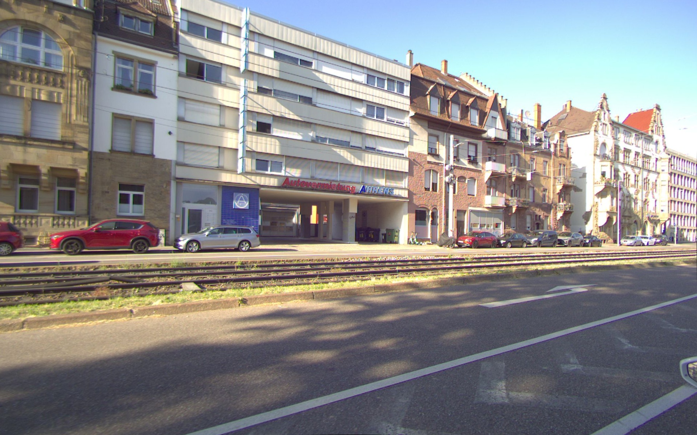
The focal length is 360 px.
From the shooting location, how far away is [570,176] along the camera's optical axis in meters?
47.9

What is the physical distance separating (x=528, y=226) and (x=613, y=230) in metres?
23.3

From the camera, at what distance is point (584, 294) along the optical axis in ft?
24.9

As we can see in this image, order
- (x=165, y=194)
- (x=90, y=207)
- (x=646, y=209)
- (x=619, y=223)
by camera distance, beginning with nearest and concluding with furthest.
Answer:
(x=90, y=207) → (x=165, y=194) → (x=619, y=223) → (x=646, y=209)

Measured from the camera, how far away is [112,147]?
21.0 meters

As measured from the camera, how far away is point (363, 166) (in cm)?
3102

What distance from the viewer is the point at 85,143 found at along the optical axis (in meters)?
19.9

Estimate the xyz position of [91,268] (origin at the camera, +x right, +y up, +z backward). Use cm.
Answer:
(-758, -135, -1044)

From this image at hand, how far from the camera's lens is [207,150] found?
24.1 meters

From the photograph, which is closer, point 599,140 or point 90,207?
point 90,207

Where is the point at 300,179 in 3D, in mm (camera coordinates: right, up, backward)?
(-3895, 3026, -27370)

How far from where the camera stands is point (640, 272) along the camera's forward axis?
1171 centimetres

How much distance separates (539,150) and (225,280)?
4665 centimetres

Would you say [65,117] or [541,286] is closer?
[541,286]

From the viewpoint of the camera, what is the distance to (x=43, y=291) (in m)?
7.55

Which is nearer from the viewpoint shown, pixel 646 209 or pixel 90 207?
pixel 90 207

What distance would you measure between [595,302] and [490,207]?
35.4 m

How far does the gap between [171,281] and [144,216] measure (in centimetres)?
1564

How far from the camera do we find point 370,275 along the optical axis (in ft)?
33.2

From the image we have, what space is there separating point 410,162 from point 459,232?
9.71 m

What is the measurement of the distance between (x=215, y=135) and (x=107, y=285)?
17.9 meters

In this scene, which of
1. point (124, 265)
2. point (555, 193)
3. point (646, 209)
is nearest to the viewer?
point (124, 265)

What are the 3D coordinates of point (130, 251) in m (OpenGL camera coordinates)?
(-11.02, -1.48, -17.85)
